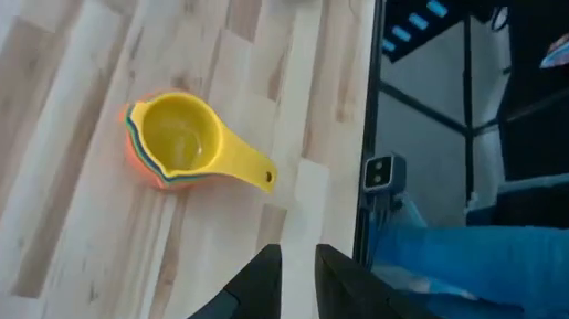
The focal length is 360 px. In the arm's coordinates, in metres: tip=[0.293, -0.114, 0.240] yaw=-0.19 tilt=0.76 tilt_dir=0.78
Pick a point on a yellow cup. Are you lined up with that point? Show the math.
Yellow cup: at (185, 148)
Spot straight below the gripper: (149, 284)
Offset right in the picture ≈ 0.020 m
Offset up in the picture ≈ 0.130 m
Picture right, in the arm's axes = (cos(yaw), sin(yaw)) = (cos(-0.19), sin(-0.19)) = (0.982, -0.189)
Picture up, in the arm's axes = (-sin(yaw), cos(yaw)) = (0.189, 0.982)
Move = offset right × picture right + offset up × picture up = 0.020 × (0.982, -0.189) + 0.130 × (0.189, 0.982) = (0.044, 0.124) m
Target = tip + move = (0.293, -0.114) + (0.044, 0.124) = (0.337, 0.010) m
Distance to move = √(0.044² + 0.124²) = 0.132 m
Lined up (within 0.02 m)? 0.132 ≥ 0.02, so no
